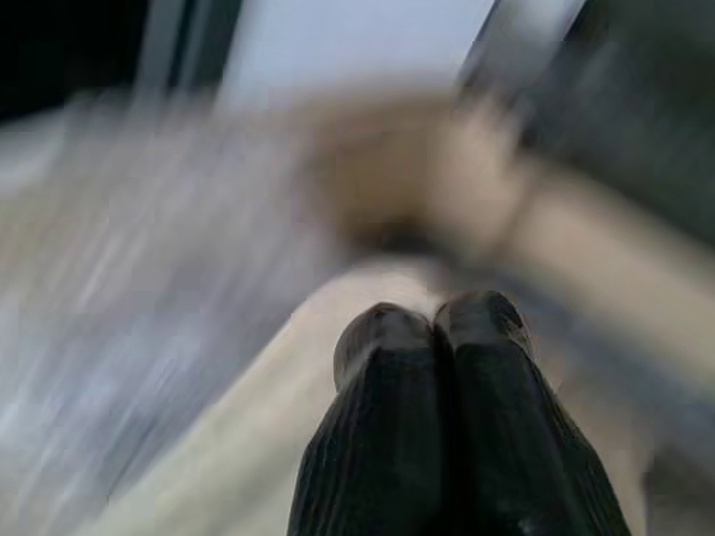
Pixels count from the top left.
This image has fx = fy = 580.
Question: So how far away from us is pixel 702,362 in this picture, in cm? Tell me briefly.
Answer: The camera is separated from pixel 702,362 by 38 centimeters.

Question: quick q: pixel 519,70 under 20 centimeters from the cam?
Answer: no

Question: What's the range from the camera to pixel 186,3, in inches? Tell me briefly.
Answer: From the lens, pixel 186,3 is about 28 inches away.

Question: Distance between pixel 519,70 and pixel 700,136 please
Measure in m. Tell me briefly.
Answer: Measured in 3D, the distance from pixel 519,70 to pixel 700,136 is 0.12 meters.

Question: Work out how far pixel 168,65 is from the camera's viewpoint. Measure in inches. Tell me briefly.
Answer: Pixel 168,65 has a depth from the camera of 29 inches.

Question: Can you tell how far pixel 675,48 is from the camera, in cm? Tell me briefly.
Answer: Measured from the camera, pixel 675,48 is 34 centimeters away.

